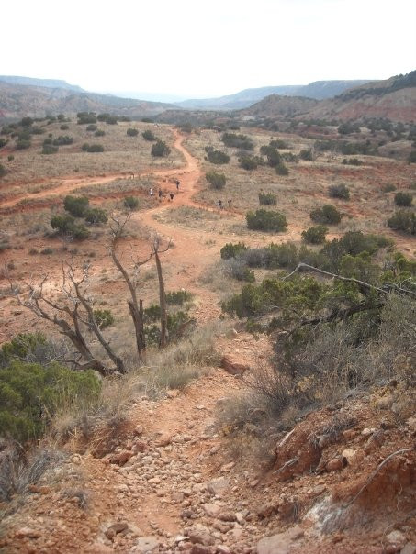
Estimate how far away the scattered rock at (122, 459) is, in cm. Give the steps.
Edge pixels: (112, 464), (131, 450)
True span: about 22.0 cm
Span in pixels = sqrt((131 - 112)^2 + (464 - 450)^2) = 24 px
Focal length: about 430 px
Depth = focal length * true span / span in pixels = 430 * 22.0 / 24 = 394.2 cm
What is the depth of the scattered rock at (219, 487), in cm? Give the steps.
Edge pixels: (206, 485), (228, 485)
True span: about 18.6 cm
Span in pixels = 228 - 206 = 22 px
Depth = focal length * true span / span in pixels = 430 * 18.6 / 22 = 363.5 cm
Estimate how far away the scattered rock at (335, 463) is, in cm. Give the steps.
Edge pixels: (325, 468), (344, 461)
True span: about 14.4 cm
Span in pixels = sqrt((344 - 325)^2 + (468 - 461)^2) = 20 px
Depth = focal length * true span / span in pixels = 430 * 14.4 / 20 = 309.6 cm
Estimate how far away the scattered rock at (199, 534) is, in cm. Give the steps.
Edge pixels: (187, 535), (212, 535)
True span: about 18.0 cm
Span in pixels = 212 - 187 = 25 px
Depth = focal length * true span / span in pixels = 430 * 18.0 / 25 = 309.6 cm
